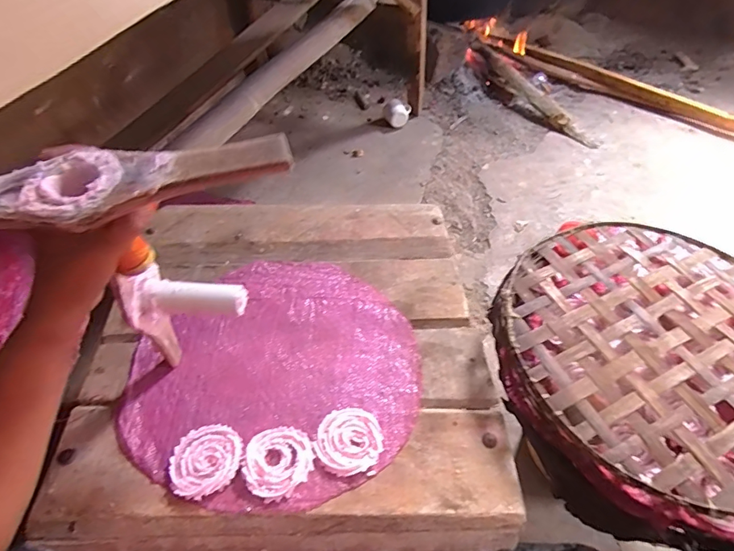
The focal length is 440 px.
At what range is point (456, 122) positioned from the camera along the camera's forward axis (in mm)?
1621

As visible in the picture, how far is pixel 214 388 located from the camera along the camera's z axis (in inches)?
21.49

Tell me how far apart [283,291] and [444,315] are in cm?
23.5

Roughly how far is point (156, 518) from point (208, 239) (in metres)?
0.403

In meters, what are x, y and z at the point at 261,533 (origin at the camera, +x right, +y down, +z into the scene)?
(-0.109, 0.266, 0.455)

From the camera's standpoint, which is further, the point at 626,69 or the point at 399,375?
the point at 626,69

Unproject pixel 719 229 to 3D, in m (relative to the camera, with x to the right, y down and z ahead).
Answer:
(0.982, -0.129, 1.227)

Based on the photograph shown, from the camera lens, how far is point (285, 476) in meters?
0.473

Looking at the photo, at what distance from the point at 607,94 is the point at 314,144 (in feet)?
4.020

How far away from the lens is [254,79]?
0.955m

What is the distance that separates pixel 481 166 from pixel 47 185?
1.314 m

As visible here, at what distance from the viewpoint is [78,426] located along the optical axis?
508 mm

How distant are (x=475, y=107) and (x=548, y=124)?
0.283 m

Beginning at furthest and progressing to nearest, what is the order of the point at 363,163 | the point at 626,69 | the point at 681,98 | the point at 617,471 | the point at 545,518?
the point at 626,69 → the point at 681,98 → the point at 363,163 → the point at 545,518 → the point at 617,471

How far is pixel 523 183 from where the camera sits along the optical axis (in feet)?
4.412

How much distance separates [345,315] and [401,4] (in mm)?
1172

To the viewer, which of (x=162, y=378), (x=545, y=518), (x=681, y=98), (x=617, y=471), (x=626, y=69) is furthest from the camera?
(x=626, y=69)

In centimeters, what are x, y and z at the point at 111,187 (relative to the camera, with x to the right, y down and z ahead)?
(-17.4, -6.0, 29.9)

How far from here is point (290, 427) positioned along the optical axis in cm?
50.6

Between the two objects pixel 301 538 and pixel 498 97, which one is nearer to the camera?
pixel 301 538

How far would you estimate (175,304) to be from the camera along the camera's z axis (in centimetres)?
44.5

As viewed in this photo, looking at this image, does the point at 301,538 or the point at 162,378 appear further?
the point at 162,378

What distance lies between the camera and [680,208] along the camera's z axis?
4.189 feet
